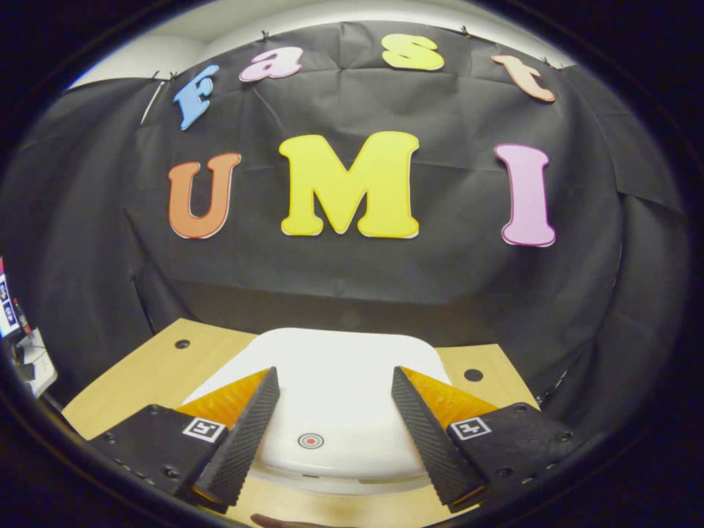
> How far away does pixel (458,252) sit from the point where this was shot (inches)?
Somewhere near 20.8 inches.
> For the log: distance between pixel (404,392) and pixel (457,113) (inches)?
Somewhere around 26.5 inches.
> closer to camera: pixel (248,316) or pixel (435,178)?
Pixel (435,178) is closer to the camera.
